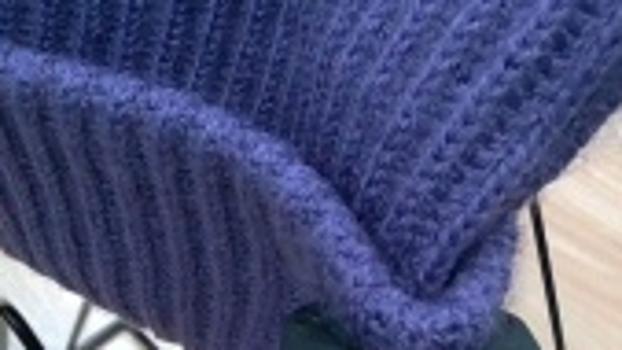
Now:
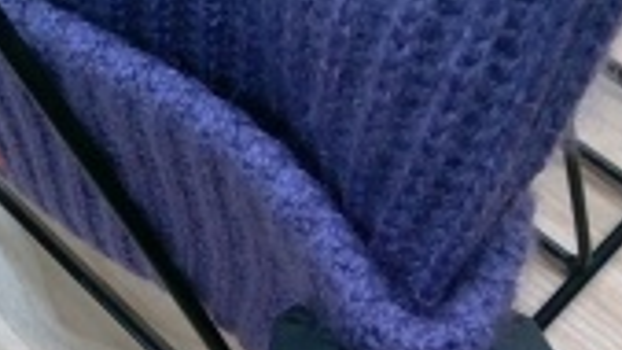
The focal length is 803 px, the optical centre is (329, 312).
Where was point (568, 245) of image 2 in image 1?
out of view
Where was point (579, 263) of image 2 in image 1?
out of view
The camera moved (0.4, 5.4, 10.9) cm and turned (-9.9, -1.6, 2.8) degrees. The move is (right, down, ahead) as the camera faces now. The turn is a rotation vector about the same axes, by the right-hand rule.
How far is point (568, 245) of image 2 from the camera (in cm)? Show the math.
Same point in image 1: out of view, so can't triangulate
Estimated depth ≈ 21.9 cm
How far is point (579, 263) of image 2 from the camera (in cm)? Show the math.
Same point in image 1: out of view, so can't triangulate
Estimated depth ≈ 21.3 cm
